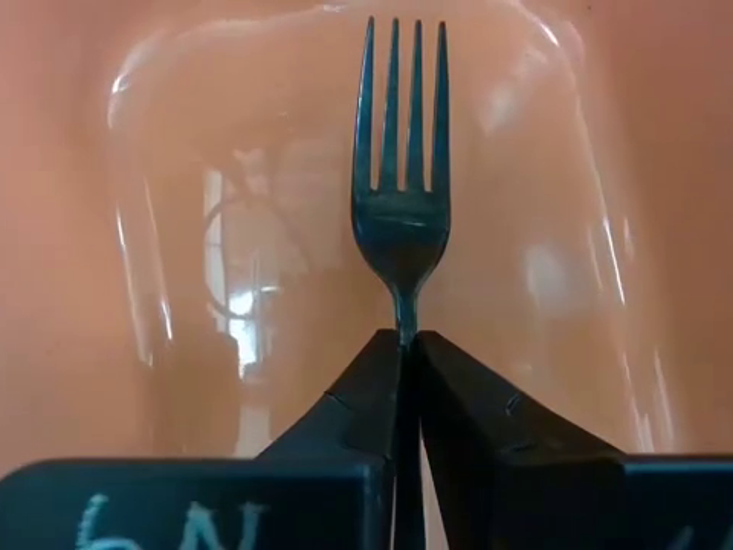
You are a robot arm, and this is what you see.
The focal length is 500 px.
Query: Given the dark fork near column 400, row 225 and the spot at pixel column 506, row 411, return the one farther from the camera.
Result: That's the dark fork near column 400, row 225.
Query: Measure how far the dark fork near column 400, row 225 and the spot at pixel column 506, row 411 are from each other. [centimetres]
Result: Just about 5.4 cm.
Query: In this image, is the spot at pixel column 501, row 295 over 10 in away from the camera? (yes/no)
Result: no
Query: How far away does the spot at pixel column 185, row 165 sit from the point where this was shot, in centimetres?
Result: Looks like 14.4 cm.
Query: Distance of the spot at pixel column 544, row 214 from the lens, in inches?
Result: Somewhere near 6.1 in.
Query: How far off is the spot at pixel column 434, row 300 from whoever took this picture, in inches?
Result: About 5.9 in.
